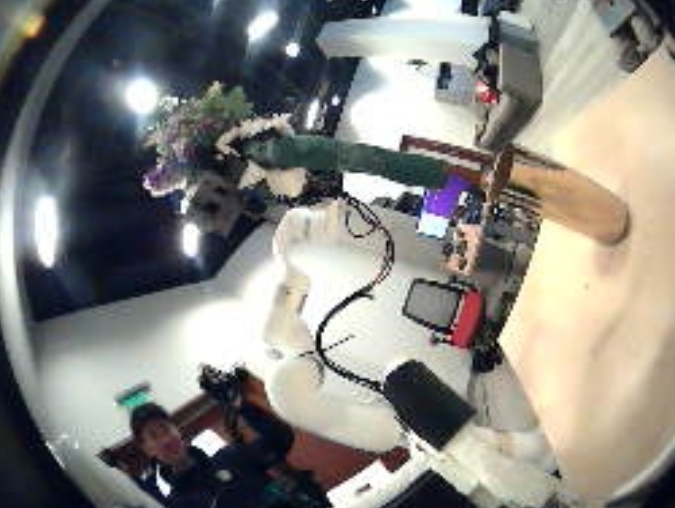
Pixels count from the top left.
Work out how far the surface at (346,268) is from the camera's viewpoint.
2.67m.
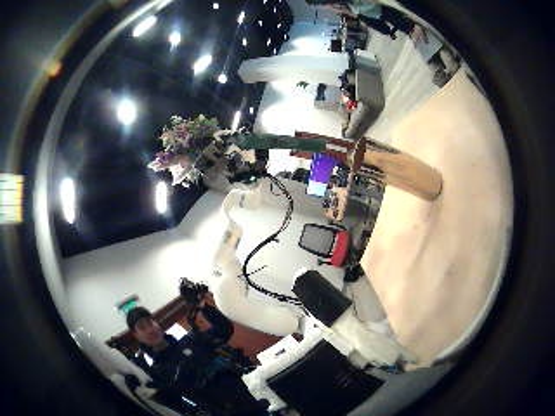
Work out how far the surface at (182,233) is from the camera's viewpoint.
2.36m.
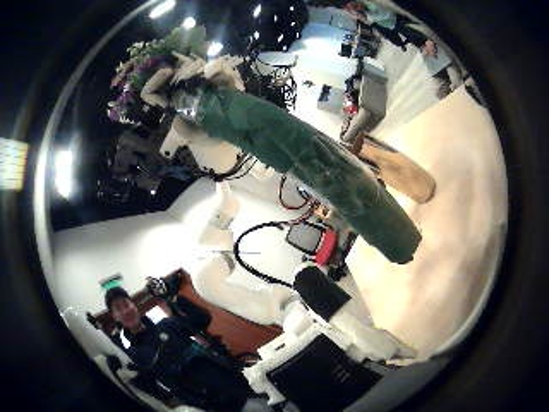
Work out how far the surface at (273,217) is from the camera's viewpoint.
2.57m.
